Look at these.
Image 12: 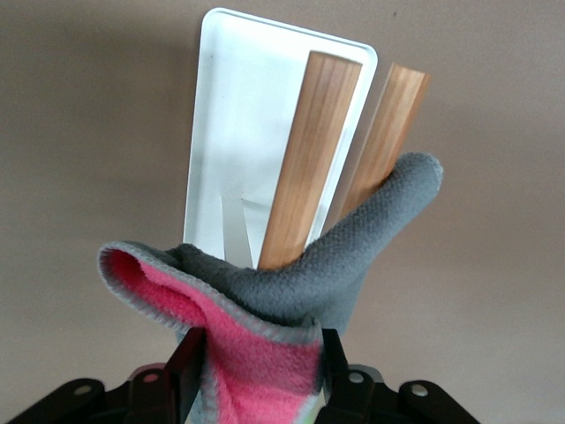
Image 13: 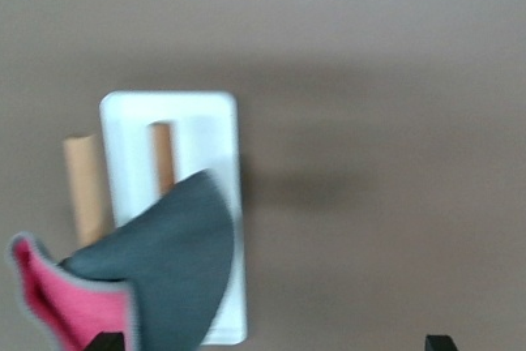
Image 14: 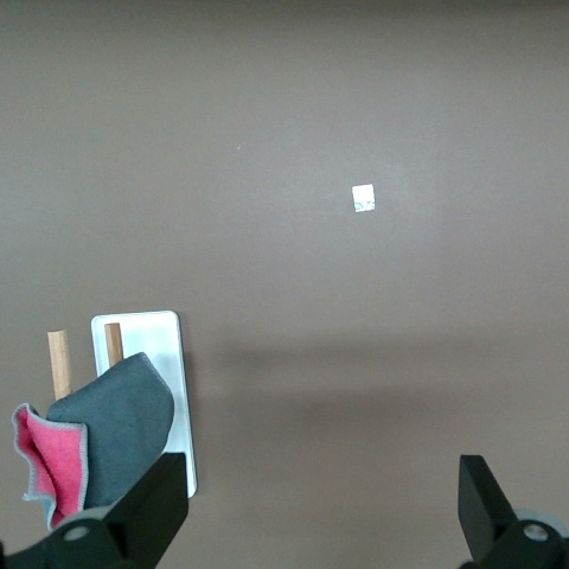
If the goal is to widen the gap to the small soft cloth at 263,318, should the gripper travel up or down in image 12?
down

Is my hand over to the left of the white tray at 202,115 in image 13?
no

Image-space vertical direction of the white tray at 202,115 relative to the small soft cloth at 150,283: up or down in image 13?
up

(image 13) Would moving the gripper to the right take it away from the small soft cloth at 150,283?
yes

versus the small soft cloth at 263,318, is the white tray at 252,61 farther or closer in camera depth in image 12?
farther

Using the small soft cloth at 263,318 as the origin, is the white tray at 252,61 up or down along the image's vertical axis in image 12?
up

